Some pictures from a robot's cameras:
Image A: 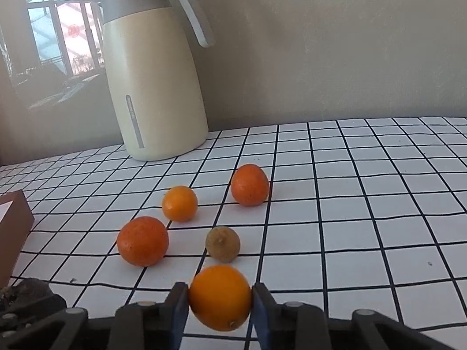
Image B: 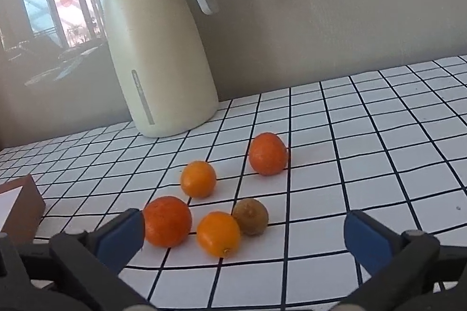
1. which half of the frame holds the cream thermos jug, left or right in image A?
left
